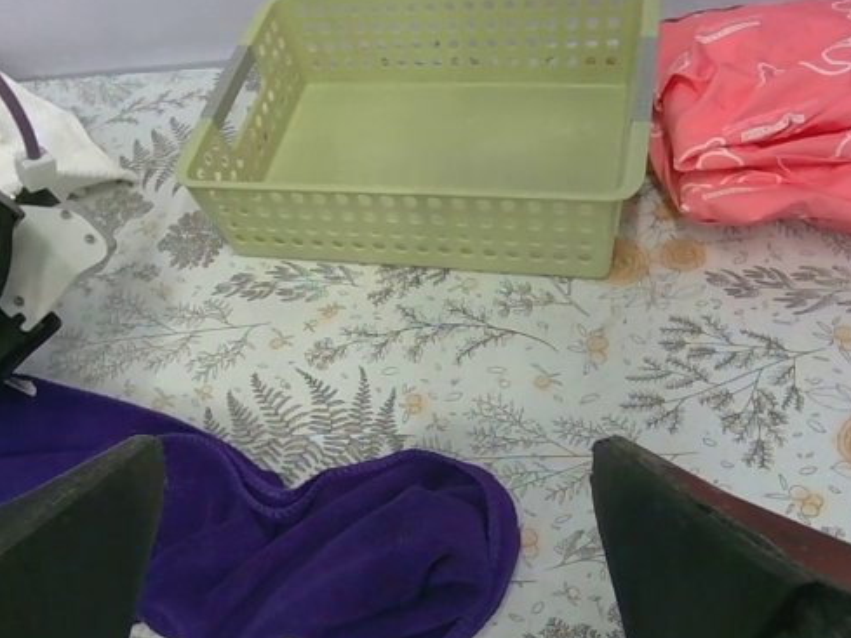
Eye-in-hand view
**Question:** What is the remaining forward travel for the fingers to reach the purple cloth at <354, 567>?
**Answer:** roughly 0.072 m

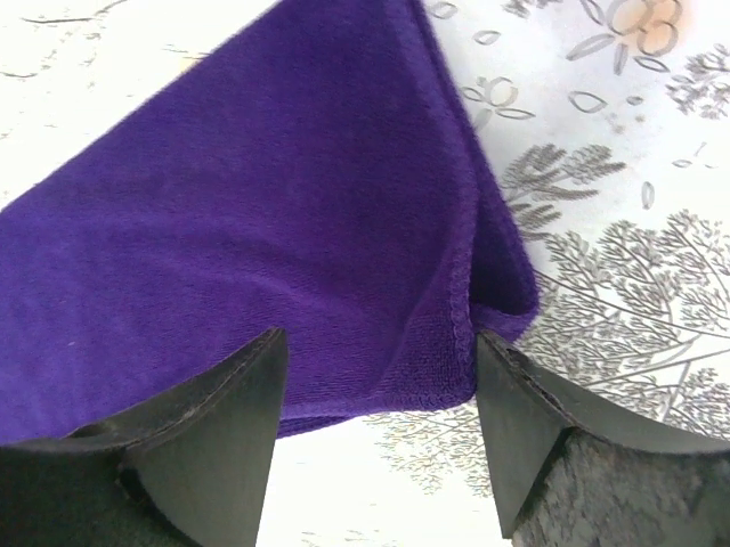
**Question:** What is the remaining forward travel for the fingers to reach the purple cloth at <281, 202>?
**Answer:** roughly 0.059 m

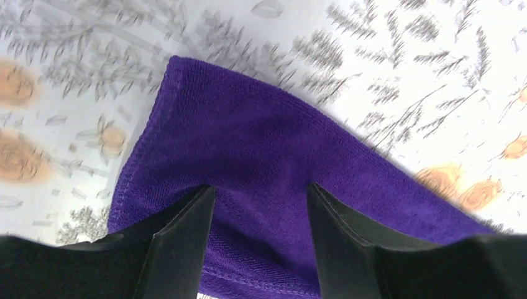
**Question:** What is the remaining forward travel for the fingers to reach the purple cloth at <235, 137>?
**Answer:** roughly 0.012 m

